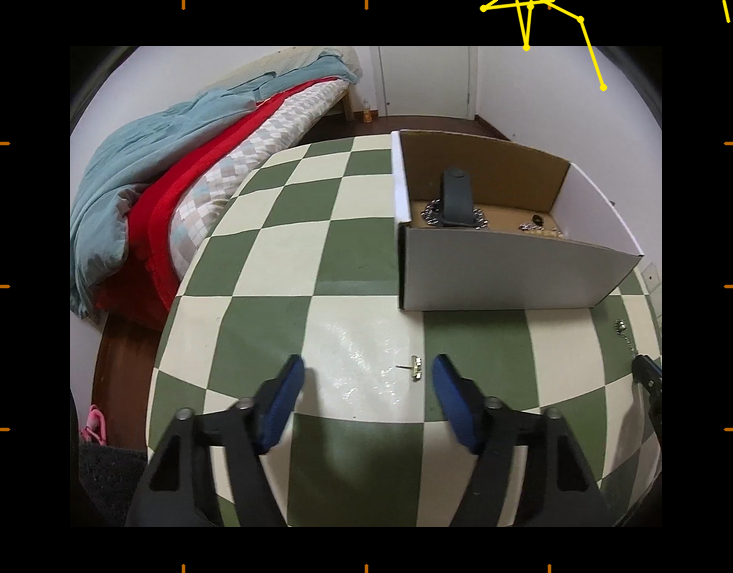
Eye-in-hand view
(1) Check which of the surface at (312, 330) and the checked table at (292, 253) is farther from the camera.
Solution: the checked table at (292, 253)
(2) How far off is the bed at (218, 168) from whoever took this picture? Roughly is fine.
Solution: around 30 cm
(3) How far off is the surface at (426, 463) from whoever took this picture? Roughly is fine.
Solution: around 10 cm
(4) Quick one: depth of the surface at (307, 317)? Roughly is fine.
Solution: around 15 cm
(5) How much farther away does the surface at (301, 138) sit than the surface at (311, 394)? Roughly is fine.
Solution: around 42 cm
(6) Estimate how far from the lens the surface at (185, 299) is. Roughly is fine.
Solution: around 17 cm
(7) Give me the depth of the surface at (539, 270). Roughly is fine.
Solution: around 9 cm
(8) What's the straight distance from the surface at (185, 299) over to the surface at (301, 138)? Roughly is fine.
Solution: around 61 cm
